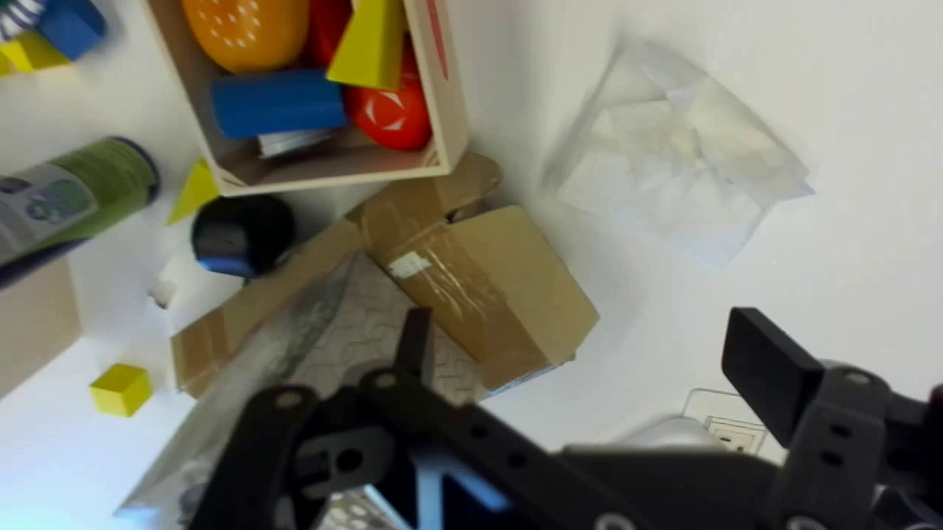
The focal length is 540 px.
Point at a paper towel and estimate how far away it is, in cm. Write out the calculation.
Pixel: (678, 155)
Endpoints: (584, 106), (765, 214)
Apparent span = √((765 - 584)² + (214 - 106)²) = 211 px
Physical span ≈ 12.2 cm
Depth = focal length · physical span / apparent span = 540 · 12.2 / 211 = 31.2 cm
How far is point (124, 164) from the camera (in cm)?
33.6
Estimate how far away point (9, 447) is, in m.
0.554
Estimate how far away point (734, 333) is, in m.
0.148
